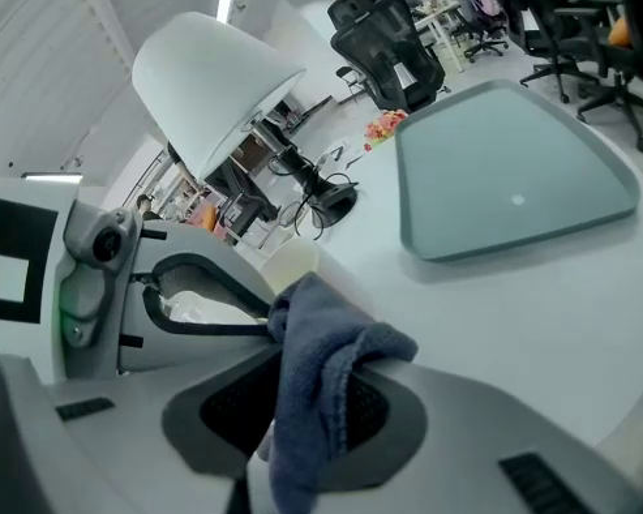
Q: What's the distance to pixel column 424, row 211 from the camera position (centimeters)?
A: 21.2 centimeters
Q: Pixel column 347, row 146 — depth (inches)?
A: 42.2 inches
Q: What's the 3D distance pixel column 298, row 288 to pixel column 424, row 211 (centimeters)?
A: 17.6 centimeters
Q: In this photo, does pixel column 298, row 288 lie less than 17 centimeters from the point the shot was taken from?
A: Yes
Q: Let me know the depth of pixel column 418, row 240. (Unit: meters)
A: 0.198 meters
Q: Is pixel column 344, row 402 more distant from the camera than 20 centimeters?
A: No
